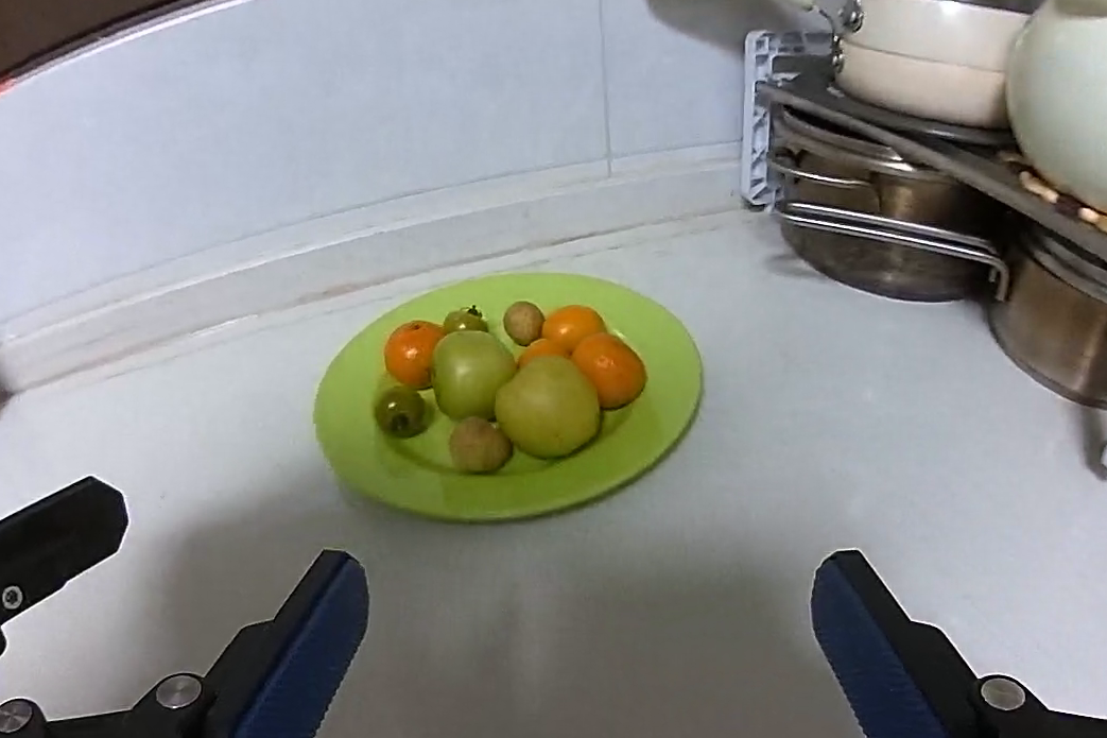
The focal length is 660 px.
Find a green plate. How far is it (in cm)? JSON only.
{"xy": [412, 474], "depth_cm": 31.3}
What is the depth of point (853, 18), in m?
0.389
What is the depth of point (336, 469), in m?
0.308
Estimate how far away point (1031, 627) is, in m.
0.224
